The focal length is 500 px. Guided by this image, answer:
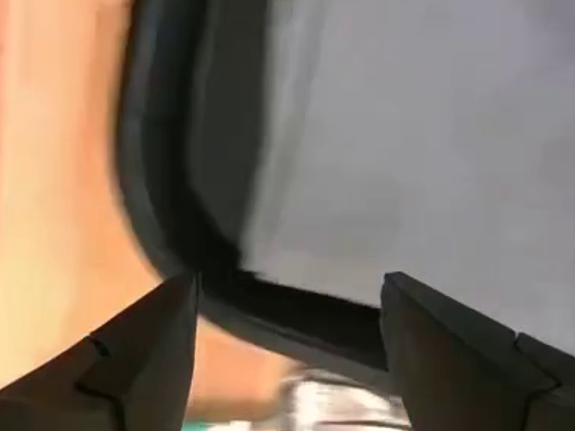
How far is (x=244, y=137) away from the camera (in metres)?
0.18

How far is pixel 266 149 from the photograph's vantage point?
0.18m

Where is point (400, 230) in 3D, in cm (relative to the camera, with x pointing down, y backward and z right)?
(0.5, -16.0, 3.5)

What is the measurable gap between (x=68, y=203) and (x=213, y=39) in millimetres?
94

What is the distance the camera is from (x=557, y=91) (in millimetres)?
147

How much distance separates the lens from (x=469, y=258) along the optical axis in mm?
154

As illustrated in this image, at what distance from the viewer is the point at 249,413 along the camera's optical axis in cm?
19.5

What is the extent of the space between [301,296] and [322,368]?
2.8 cm

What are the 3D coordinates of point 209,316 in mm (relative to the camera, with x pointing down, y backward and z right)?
(35, -174, -28)

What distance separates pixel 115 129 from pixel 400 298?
0.400 ft

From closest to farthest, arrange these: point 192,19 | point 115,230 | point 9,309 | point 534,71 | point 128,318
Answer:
point 128,318
point 534,71
point 192,19
point 115,230
point 9,309

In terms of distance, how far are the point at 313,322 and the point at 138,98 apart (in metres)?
0.10

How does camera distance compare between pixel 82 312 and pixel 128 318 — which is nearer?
pixel 128 318

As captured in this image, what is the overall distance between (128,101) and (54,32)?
62 millimetres

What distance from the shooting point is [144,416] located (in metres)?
0.07

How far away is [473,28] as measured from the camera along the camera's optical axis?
0.15 m

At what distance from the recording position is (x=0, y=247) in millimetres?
224

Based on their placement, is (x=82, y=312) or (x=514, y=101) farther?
(x=82, y=312)

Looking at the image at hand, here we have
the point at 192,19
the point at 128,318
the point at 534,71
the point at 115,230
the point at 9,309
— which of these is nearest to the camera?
the point at 128,318

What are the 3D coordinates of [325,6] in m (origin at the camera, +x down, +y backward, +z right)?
(-0.070, -0.167, 0.013)

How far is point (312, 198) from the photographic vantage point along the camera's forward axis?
0.558 ft

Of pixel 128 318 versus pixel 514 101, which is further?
pixel 514 101
